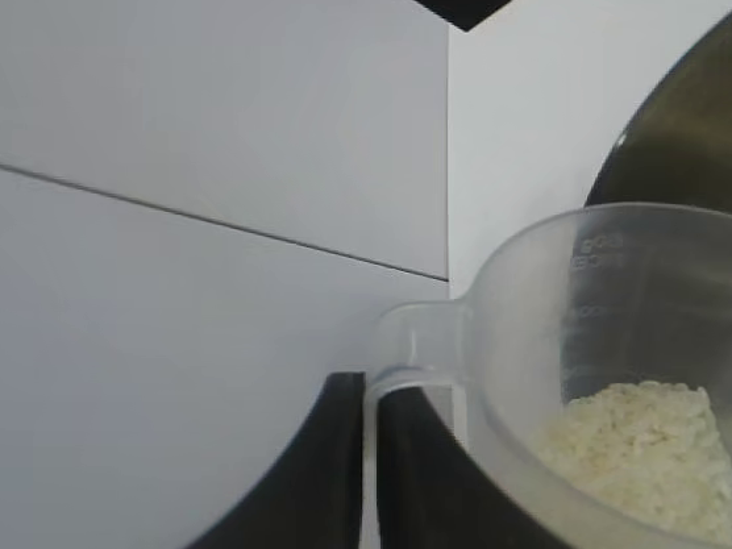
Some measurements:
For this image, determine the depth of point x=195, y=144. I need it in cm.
44.3 centimetres.
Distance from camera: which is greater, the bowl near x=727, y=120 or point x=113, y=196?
Point x=113, y=196.
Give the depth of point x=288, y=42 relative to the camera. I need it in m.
0.528 metres.
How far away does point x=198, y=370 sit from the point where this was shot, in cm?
40.6 centimetres.
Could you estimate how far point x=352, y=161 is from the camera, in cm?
52.0 centimetres.
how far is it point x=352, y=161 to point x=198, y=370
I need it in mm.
204 millimetres.
